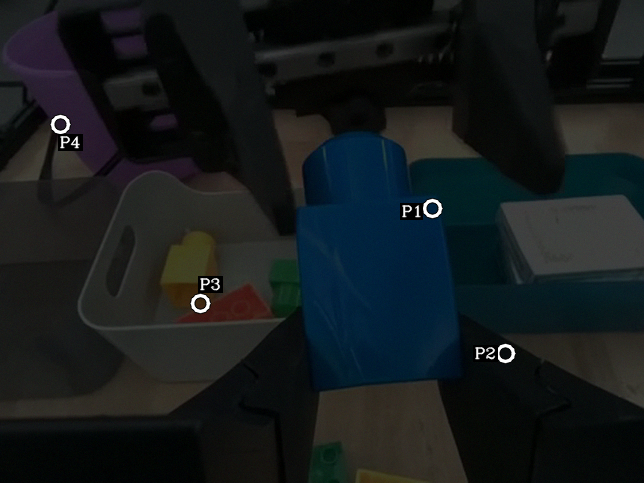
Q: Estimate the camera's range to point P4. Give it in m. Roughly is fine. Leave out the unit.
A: 0.38
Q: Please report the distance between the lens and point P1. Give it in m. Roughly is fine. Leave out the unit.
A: 0.09
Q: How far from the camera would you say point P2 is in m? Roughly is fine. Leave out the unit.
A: 0.08
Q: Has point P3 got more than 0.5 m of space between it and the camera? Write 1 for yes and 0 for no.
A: 0
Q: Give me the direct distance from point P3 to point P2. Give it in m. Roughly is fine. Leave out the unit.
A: 0.29
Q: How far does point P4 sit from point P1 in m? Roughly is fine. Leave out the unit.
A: 0.39
